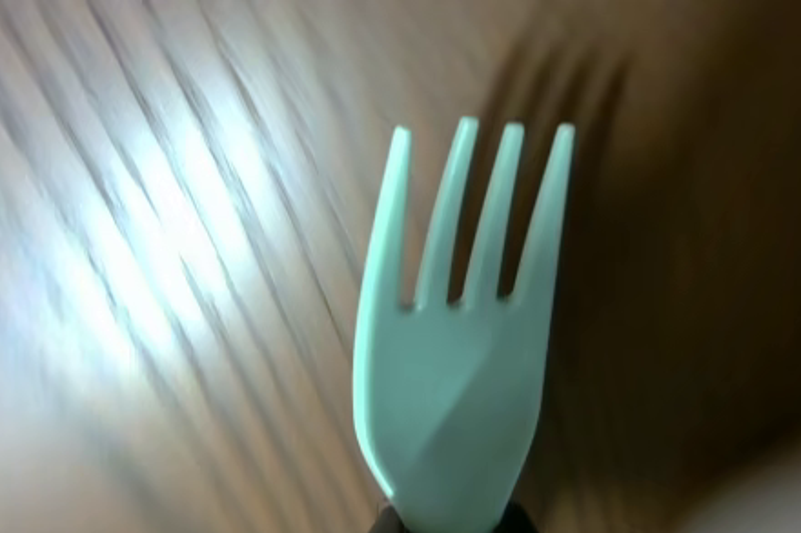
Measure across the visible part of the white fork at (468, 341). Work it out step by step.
True span ≈ 2.7 cm
Opposite edges: (358, 327), (545, 351)
Span in the image = √((545 − 358)² + (351 − 327)²) = 189 px
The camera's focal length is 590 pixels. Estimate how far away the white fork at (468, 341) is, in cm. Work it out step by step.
Depth = focal length × true span ÷ span in the image = 590 × 2.7 ÷ 189 = 8.4 cm
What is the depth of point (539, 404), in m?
0.091
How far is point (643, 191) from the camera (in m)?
0.077
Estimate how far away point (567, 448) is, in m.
0.099
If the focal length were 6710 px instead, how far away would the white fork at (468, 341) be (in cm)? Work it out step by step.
Depth = focal length × true span ÷ span in the image = 6710 × 2.7 ÷ 189 = 95.9 cm
